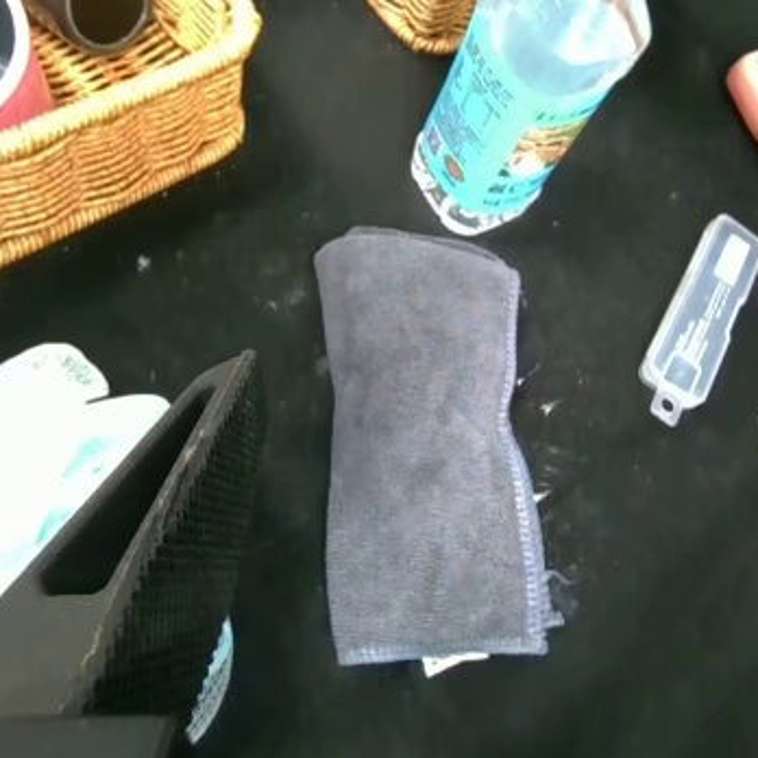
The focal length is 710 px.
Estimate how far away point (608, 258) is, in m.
0.388
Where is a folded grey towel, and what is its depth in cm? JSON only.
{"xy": [430, 447], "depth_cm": 28.7}
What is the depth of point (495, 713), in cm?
28.1
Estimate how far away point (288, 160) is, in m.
0.345
